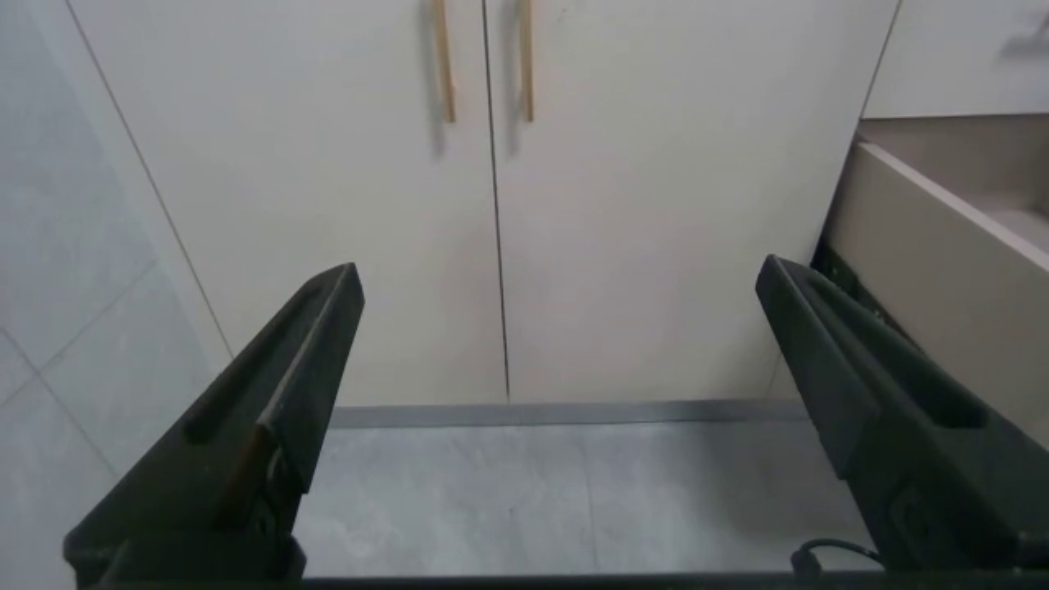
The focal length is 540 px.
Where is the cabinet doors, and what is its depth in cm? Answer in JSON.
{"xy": [658, 181], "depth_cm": 63.3}
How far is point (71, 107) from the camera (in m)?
0.550
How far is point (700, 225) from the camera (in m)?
0.669
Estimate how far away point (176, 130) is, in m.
0.582
